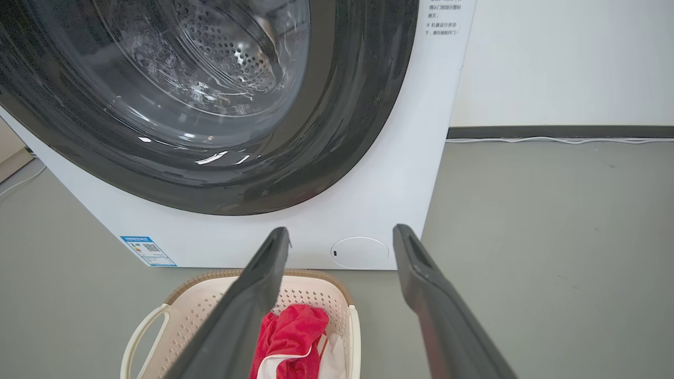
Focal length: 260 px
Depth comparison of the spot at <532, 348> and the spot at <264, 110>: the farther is the spot at <532, 348>.
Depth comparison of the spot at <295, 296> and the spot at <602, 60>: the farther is the spot at <602, 60>.
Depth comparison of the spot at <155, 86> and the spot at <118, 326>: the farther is the spot at <118, 326>.
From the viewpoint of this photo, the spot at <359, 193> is 0.43 meters away.
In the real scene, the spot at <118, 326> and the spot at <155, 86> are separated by 0.51 meters, point to point.
